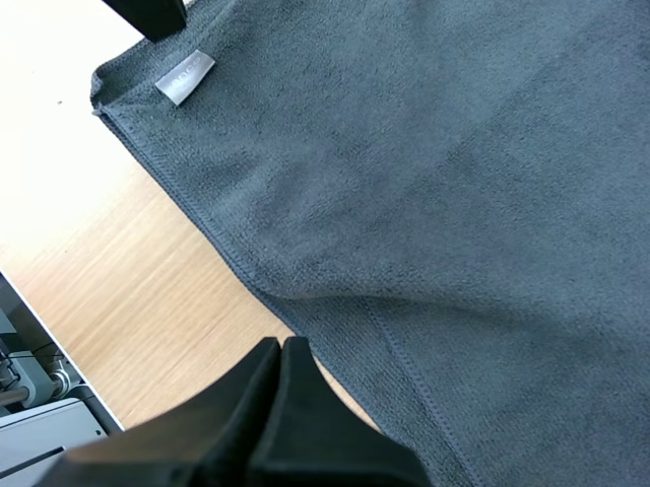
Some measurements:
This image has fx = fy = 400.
Query: How much distance separates the camera from the label seen at [184, 78] in mm?
Result: 222 mm.
Query: Estimate the real-world distance between the surface at [453, 150] and the towel seen at [457, 151]. [mm]
Result: 2 mm.
Query: Estimate how far from the lens the surface at [453, 150] is. [mm]
Result: 205 mm.
Query: So how far is the surface at [518, 189] from the label seen at [184, 78] in mm?
Result: 192 mm.
Query: How far from the camera would you say the towel seen at [457, 151] is in mm?
Result: 205 mm.
